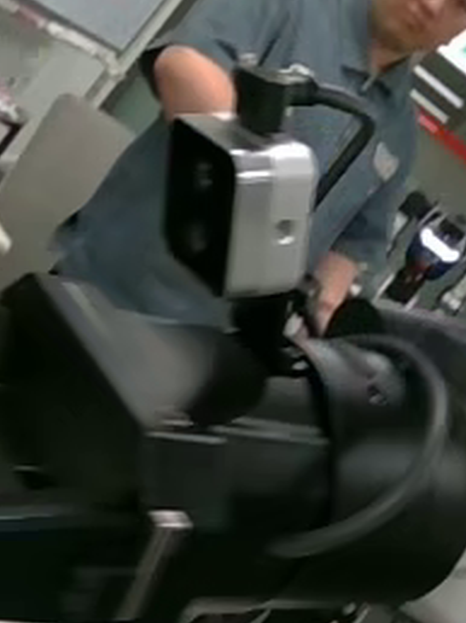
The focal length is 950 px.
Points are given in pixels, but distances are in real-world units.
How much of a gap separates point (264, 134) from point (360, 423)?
0.091m

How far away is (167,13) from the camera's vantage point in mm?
5691

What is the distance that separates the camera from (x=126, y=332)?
0.878 feet

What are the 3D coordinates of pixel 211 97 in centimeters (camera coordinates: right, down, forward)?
(-2.7, -26.5, 116.3)

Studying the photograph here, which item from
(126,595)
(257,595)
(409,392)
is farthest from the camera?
(409,392)

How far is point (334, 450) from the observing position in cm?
26.9

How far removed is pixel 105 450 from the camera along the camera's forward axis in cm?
23.1

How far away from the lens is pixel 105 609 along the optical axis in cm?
22.0

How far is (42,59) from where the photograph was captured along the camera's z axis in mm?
4451

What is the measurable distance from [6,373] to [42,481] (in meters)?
0.044

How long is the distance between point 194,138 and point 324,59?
1102mm

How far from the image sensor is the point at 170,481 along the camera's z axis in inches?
8.61

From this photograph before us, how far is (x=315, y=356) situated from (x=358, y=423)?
0.078ft

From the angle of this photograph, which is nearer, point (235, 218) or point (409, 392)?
point (235, 218)

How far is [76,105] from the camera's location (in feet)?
6.879

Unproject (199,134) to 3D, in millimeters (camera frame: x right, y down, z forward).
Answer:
(-9, -46, 242)

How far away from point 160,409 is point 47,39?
4.389 metres

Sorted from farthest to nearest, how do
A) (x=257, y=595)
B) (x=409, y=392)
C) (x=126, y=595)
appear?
1. (x=409, y=392)
2. (x=257, y=595)
3. (x=126, y=595)

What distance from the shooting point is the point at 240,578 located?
0.253 metres

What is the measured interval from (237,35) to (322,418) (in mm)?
1042

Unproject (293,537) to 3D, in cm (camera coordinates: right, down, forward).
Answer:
(1.6, 6.1, 25.8)

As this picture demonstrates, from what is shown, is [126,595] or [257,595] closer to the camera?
[126,595]
